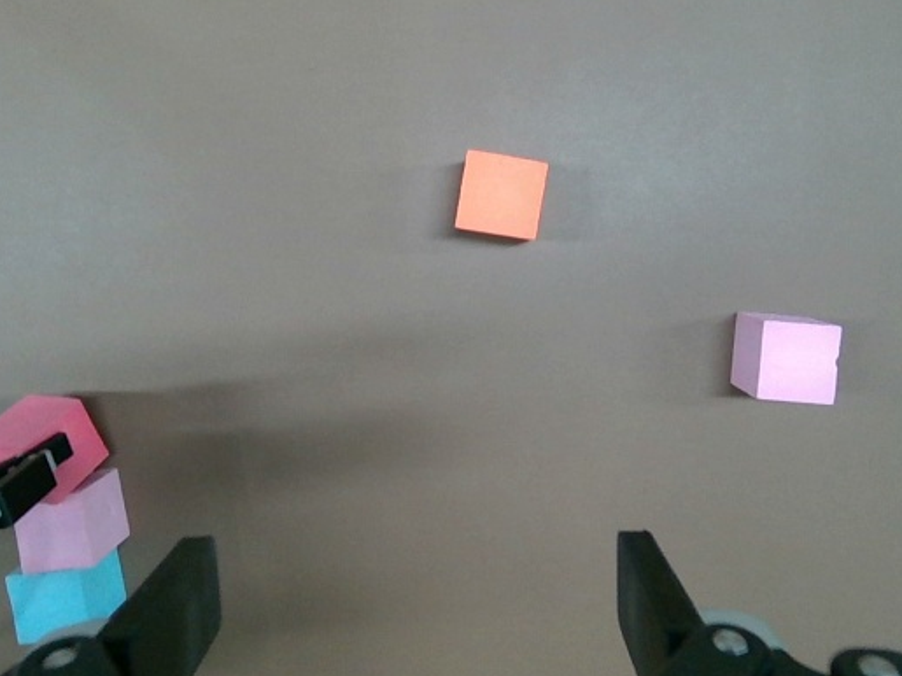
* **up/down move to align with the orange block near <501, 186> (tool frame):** 0.101 m up
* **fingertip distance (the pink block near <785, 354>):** 0.433 m
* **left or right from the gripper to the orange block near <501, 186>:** Right
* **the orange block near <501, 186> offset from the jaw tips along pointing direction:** 0.360 m
